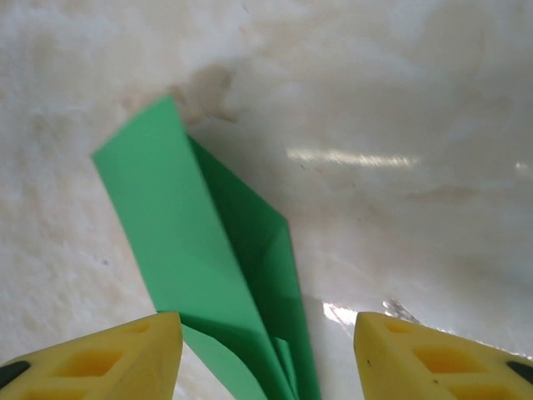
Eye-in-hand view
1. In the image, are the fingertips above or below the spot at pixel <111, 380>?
above
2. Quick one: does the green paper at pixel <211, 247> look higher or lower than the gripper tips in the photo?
higher
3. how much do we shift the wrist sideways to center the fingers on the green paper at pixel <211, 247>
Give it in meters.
0.022 m left
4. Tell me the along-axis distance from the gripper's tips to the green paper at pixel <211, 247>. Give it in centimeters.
4.0 cm
